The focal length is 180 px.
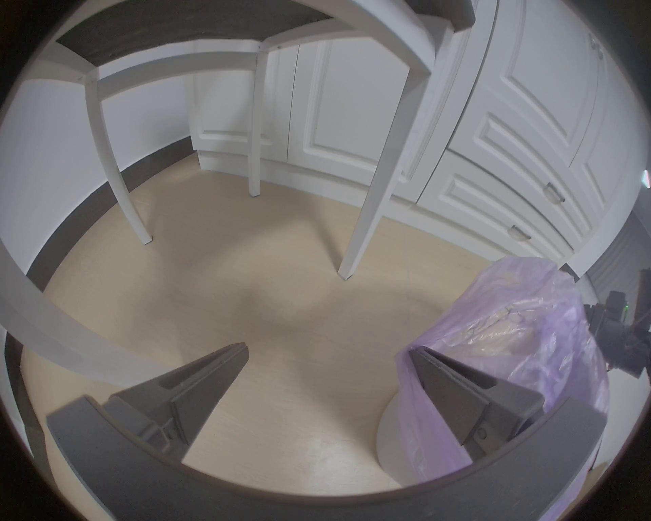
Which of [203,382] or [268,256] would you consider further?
[268,256]

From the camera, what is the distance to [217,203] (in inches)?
17.65

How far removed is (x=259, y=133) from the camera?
1.187 feet

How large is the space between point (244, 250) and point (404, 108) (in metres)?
0.370

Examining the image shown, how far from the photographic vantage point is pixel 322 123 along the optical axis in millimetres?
376

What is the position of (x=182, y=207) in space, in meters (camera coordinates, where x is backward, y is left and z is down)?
(-0.416, 0.419, -0.159)

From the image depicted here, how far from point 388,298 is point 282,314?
8.42 inches

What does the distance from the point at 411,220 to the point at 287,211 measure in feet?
1.268

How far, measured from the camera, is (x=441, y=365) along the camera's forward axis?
62mm

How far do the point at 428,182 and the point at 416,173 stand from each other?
0.139ft

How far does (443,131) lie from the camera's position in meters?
0.306

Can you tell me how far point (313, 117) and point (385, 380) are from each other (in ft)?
1.927

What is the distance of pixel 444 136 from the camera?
0.314 m

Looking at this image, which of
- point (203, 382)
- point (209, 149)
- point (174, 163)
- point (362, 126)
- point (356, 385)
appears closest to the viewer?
point (203, 382)

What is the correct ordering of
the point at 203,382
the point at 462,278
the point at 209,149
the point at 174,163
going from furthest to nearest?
the point at 174,163
the point at 209,149
the point at 462,278
the point at 203,382

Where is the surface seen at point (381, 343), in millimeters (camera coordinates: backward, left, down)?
(-287, -100, 147)

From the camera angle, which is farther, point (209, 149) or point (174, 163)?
point (174, 163)

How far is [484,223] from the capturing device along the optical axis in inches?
16.95

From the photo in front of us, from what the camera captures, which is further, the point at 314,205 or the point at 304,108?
the point at 314,205

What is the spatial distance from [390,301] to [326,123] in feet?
1.481

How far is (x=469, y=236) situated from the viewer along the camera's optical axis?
1.608 feet

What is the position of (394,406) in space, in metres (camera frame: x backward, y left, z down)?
(-0.205, -0.104, 0.218)

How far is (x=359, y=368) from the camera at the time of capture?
0.254 metres
